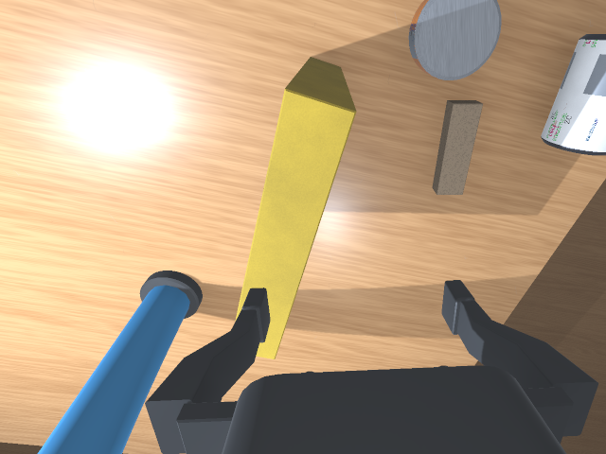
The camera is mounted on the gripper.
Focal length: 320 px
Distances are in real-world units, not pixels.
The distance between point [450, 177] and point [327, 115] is 29.2 cm.
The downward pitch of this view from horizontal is 59°.
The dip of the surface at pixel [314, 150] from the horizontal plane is 0°.
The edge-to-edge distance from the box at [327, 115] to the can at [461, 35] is 7.6 cm.
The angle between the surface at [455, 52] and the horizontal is 0°.
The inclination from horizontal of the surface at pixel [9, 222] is 0°.
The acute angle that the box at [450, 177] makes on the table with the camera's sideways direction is 87°.
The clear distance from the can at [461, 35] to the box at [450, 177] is 2.5 cm.
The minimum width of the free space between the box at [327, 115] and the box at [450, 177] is 13.0 cm.
